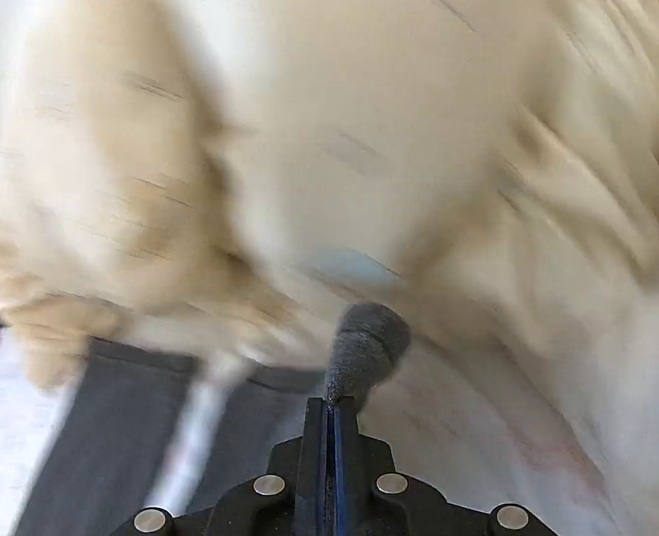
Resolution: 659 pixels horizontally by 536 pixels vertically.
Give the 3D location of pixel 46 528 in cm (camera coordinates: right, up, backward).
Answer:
(-33.8, -29.3, -28.3)

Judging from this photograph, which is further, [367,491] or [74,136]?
[74,136]

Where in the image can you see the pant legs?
[107,433]

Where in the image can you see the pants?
(368, 345)

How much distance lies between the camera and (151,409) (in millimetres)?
333

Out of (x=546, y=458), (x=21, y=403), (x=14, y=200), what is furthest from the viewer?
(x=21, y=403)

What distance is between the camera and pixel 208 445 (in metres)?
0.277

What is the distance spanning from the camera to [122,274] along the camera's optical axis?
0.238 meters

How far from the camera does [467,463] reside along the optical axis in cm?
18.4

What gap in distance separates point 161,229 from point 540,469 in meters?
0.272

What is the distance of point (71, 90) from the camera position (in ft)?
0.648

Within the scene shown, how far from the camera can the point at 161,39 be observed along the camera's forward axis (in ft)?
0.610

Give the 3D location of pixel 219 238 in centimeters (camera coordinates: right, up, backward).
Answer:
(-7.7, 2.1, -26.5)

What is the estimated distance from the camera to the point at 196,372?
13.32 inches

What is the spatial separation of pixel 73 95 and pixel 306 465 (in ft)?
0.863

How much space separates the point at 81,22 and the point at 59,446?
18.09 inches

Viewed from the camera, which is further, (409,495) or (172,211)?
(172,211)

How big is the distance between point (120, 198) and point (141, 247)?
3.6cm

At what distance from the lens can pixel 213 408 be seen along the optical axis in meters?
0.301
